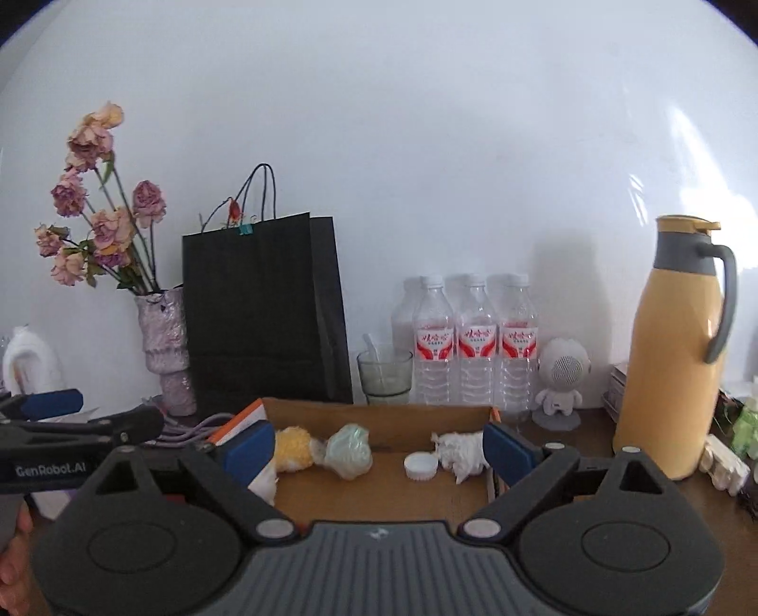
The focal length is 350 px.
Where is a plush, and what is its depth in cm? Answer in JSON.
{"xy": [293, 448], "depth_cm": 41.1}
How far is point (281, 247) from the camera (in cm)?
46.2
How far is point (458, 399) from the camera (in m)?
0.530
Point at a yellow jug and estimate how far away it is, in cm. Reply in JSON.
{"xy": [678, 359], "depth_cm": 29.0}
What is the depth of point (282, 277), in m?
0.470
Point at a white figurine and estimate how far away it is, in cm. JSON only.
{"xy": [563, 374], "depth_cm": 46.5}
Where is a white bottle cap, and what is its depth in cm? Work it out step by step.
Pixel: (419, 467)
Opposite edges: (403, 466), (438, 466)
Span in the image = 438 - 403 = 35 px
Physical span ≈ 4.2 cm
Depth = focal length · physical span / span in the image = 350 · 4.2 / 35 = 42.0 cm
